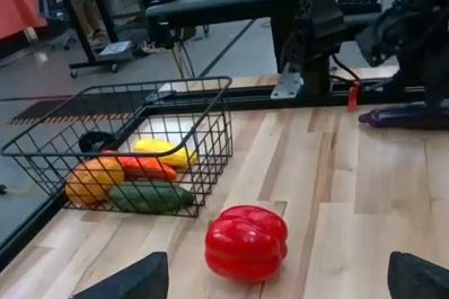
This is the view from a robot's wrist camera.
<question>the pepper at pixel 245,249 less than 40 centimetres from the end effector fingertips</question>
<answer>yep</answer>
